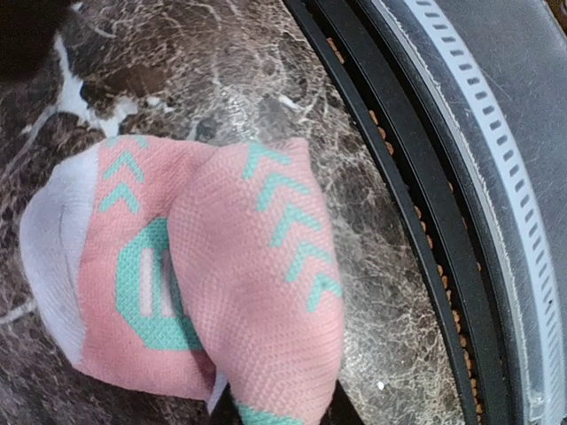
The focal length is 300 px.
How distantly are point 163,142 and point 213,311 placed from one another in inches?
2.19

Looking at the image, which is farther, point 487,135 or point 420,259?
point 487,135

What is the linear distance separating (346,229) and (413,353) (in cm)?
7.0

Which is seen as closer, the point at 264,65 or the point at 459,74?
the point at 264,65

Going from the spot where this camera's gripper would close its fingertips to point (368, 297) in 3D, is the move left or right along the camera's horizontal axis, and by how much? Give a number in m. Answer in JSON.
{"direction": "right", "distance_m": 0.037}

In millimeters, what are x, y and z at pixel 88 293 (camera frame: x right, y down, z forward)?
(-54, 23, 74)

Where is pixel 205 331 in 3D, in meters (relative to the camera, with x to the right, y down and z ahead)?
(-0.017, 0.028, 0.068)

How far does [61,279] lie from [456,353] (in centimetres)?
17.8

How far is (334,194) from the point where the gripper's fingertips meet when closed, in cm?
7.3

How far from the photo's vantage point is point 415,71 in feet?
0.478

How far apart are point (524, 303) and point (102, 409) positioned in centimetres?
22.6

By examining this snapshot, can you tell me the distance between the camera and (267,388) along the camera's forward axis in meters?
0.058

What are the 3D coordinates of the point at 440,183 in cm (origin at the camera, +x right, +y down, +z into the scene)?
(8.5, -1.5, 14.1)

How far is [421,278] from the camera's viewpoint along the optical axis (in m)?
0.130

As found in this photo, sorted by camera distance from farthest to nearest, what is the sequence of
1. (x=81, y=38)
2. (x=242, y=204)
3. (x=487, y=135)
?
1. (x=487, y=135)
2. (x=81, y=38)
3. (x=242, y=204)

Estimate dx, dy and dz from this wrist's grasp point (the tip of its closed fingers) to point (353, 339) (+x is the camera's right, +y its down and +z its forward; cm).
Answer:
(3.0, -0.1, 2.5)

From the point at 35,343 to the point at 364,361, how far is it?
136mm

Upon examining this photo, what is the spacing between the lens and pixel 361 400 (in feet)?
0.376

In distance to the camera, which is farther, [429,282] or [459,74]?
[459,74]

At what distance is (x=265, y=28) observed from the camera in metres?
0.128

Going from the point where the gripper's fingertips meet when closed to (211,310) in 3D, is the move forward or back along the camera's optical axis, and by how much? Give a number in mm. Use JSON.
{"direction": "back", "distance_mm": 25}

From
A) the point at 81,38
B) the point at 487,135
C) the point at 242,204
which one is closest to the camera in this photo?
the point at 242,204

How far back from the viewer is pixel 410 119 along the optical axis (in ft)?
0.462

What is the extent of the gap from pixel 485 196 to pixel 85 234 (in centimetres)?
19.0

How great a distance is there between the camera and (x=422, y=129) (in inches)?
5.58

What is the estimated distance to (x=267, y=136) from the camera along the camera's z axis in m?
0.120

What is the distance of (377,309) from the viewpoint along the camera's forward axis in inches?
4.81
